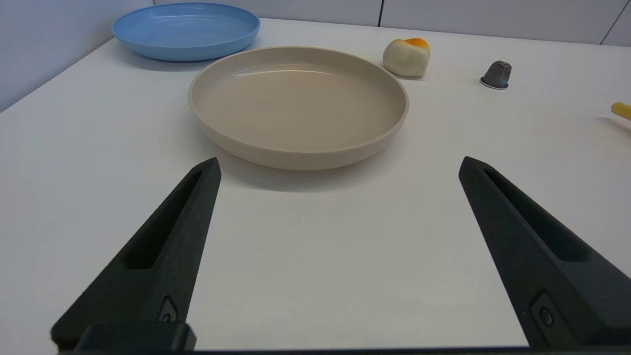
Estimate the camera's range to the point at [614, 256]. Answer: About 22.0 centimetres.
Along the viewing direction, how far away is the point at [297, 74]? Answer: About 38.7 centimetres.
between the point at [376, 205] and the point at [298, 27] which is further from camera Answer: The point at [298, 27].
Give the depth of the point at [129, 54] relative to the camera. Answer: About 43.1 centimetres.
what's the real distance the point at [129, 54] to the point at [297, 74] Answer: About 24.1 centimetres.
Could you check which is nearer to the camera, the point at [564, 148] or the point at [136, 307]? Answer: The point at [136, 307].
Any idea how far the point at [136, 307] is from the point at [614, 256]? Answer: About 28.9 centimetres.
